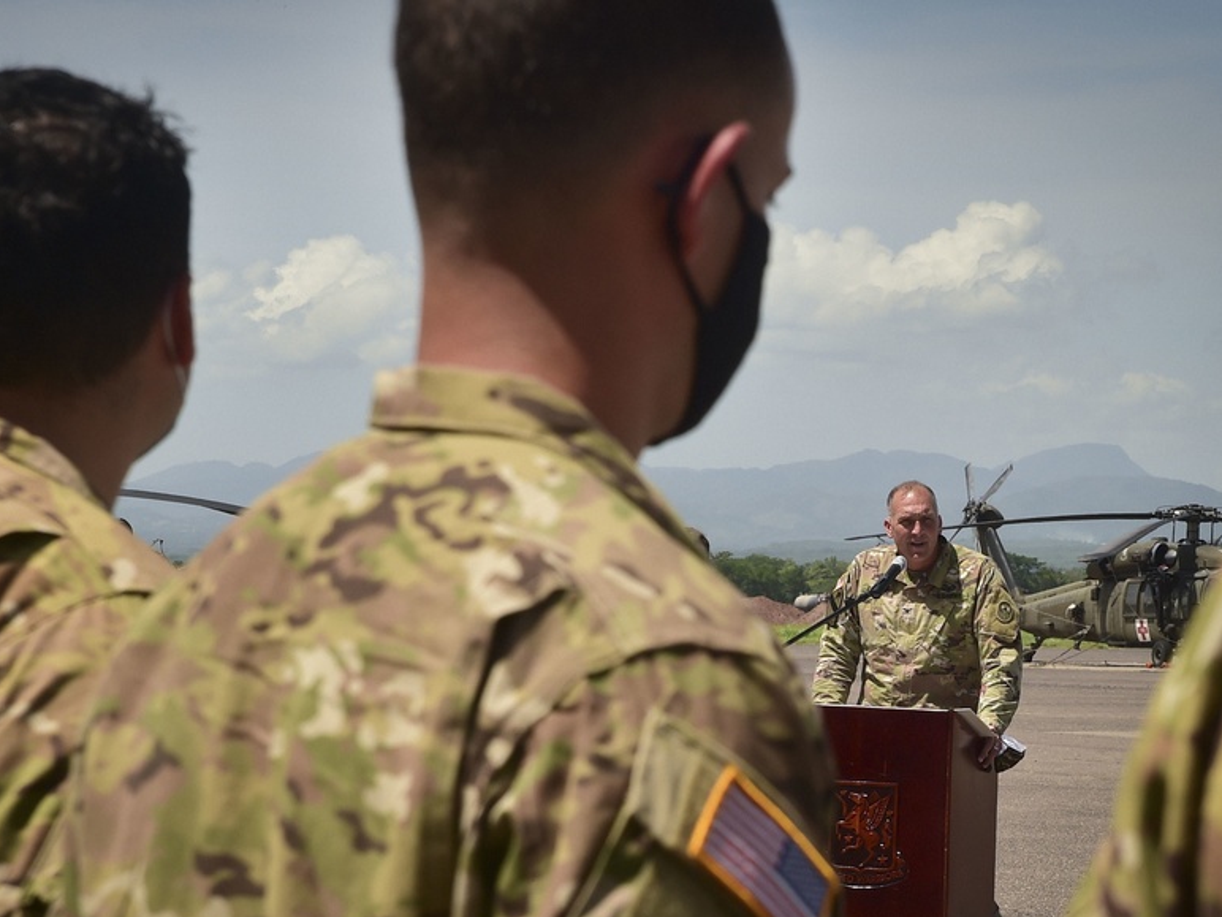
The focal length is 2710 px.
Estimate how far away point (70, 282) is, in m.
1.75
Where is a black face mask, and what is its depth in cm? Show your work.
Position in the image: (724, 314)
Endpoints: (692, 428), (736, 168)
Span in the image = sqrt((736 - 692)^2 + (428 - 168)^2) = 264 px
Physical span ≈ 14.8 cm
Depth = focal length * physical span / span in the image = 2710 * 14.8 / 264 = 151.9 cm
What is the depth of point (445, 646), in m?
1.41
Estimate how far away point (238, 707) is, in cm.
144.1
